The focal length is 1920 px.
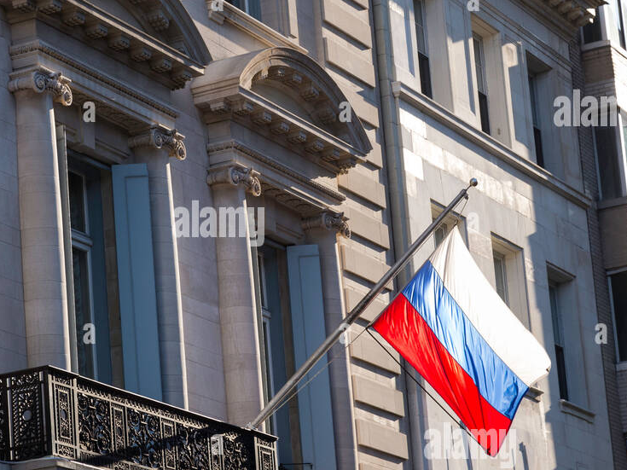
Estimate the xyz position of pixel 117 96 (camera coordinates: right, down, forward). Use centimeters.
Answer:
(-239, -168, 2331)

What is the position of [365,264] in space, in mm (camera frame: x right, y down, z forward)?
(768, 429, 28445)

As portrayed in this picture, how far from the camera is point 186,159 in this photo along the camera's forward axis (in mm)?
24888

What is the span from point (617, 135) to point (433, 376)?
50.4ft

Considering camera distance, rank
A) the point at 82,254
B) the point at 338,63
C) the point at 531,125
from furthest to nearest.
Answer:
the point at 531,125
the point at 338,63
the point at 82,254

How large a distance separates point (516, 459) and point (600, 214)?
754cm

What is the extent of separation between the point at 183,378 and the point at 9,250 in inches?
126

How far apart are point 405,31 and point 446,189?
266 cm

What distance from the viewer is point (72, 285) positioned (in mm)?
22133

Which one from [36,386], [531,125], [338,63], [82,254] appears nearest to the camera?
[36,386]

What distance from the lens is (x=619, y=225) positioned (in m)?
37.0

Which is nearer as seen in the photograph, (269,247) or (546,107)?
(269,247)

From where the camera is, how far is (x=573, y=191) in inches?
1433

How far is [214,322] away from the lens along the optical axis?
2481 centimetres

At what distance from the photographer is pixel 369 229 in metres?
28.9

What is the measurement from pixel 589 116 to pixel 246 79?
1352 cm

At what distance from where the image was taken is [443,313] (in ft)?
78.8

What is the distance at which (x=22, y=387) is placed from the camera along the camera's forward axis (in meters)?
19.8

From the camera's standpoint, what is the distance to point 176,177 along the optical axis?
24566 mm

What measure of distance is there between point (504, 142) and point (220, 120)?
32.9 feet

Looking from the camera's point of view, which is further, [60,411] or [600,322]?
[600,322]

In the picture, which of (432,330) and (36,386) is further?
(432,330)

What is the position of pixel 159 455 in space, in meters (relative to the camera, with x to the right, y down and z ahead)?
(-1.72, 2.45, 21.30)
